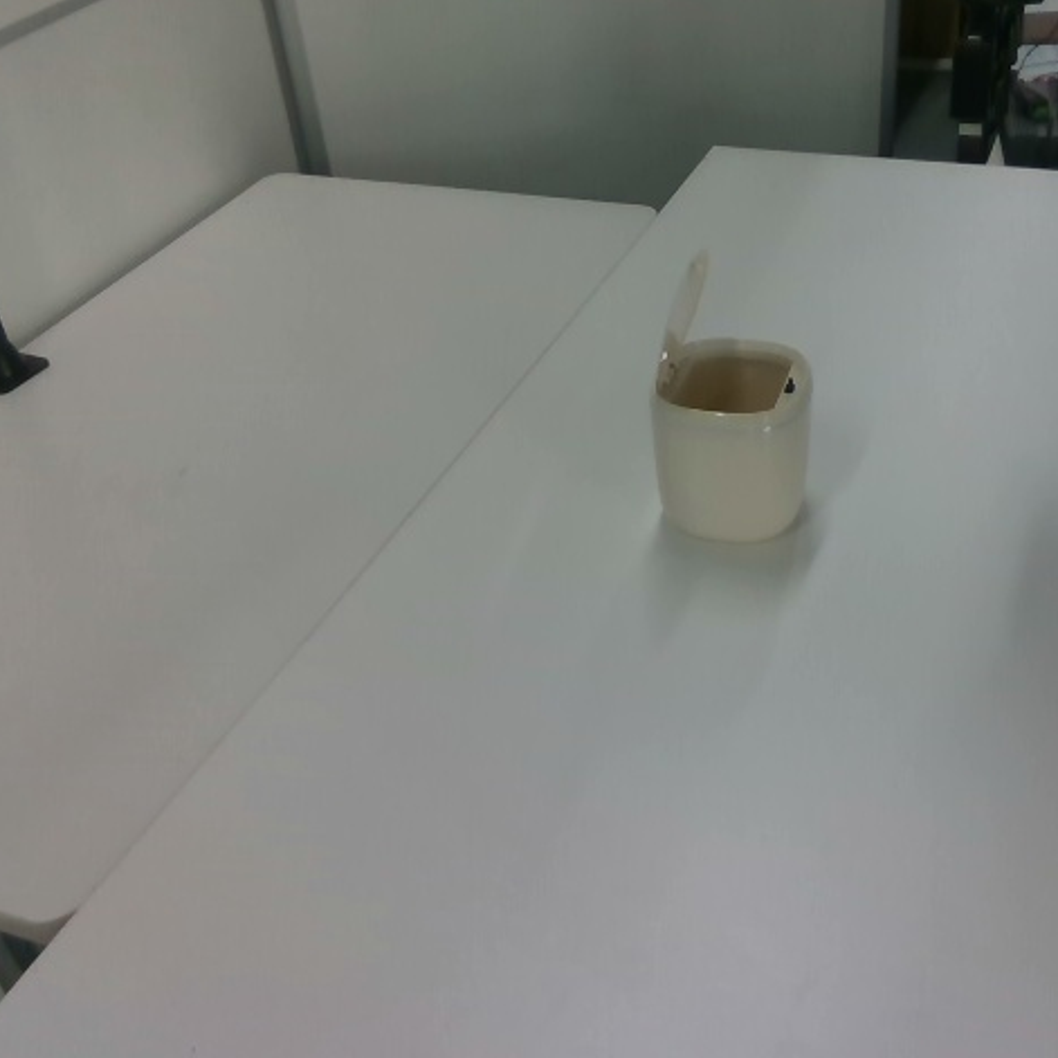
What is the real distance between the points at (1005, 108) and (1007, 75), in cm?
2.8
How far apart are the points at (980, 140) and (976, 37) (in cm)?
8.2
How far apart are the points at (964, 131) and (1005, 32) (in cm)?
7.3
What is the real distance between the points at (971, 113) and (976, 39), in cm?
5.2
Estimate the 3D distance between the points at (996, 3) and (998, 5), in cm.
0.2
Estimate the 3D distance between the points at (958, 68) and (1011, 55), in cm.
11.2
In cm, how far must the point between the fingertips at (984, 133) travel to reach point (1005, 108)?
4.1
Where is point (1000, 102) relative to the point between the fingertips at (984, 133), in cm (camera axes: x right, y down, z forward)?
1.8, -3.1, 2.1
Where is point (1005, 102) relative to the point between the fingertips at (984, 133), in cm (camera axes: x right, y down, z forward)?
2.1, -3.1, 1.9
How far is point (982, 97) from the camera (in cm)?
98.1
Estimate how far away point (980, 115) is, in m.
0.989
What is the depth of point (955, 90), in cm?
98.6
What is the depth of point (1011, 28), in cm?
99.5
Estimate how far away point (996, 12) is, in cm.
97.5
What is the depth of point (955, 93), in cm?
98.7
